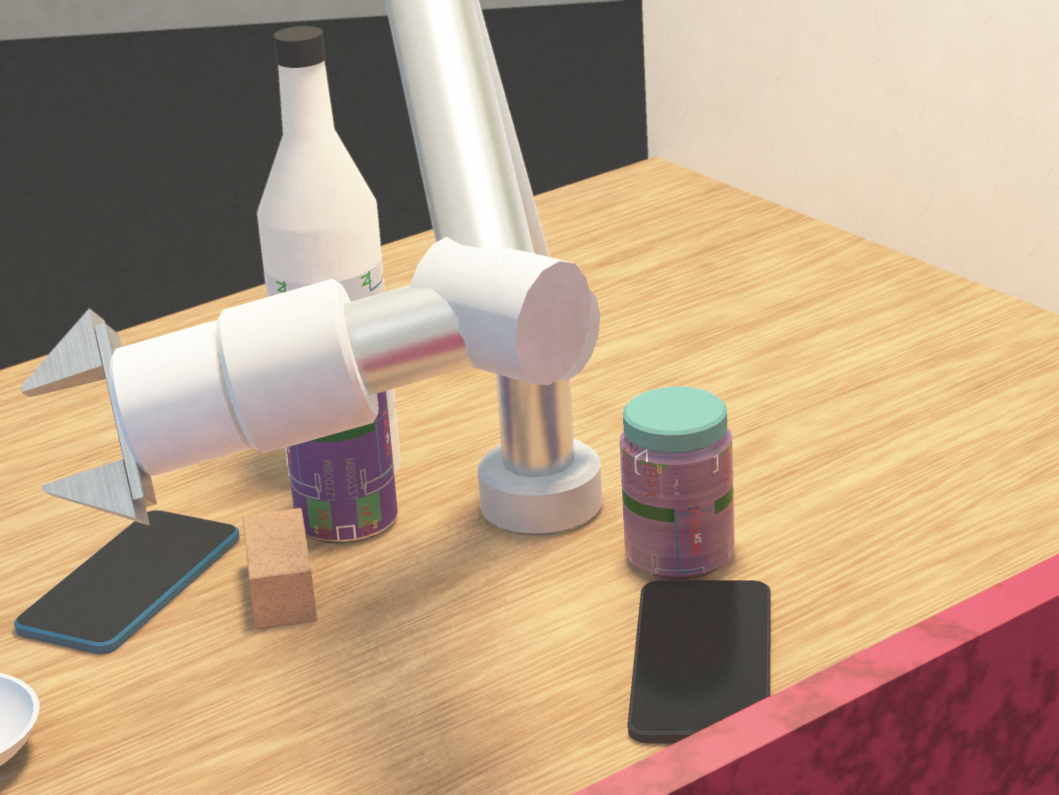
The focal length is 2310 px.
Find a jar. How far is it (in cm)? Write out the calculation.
Location: (677, 482)
Opposite edges: (674, 387), (680, 579)
Size in pixels = sqrt((680 - 674)^2 + (579 - 387)^2) = 192 px
Real size ≈ 11.6 cm
Depth = focal length * real size / size in pixels = 2310 * 11.6 / 192 = 139.6 cm
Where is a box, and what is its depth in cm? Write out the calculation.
Location: (279, 568)
Opposite edges: (249, 572), (310, 564)
Size in pixels = sqrt((310 - 249)^2 + (572 - 564)^2) = 62 px
Real size ≈ 3.6 cm
Depth = focal length * real size / size in pixels = 2310 * 3.6 / 62 = 134.1 cm
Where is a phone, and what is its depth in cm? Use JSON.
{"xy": [126, 582], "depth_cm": 141.4}
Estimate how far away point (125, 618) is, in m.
1.38
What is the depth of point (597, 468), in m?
1.46
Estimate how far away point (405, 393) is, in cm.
164.6
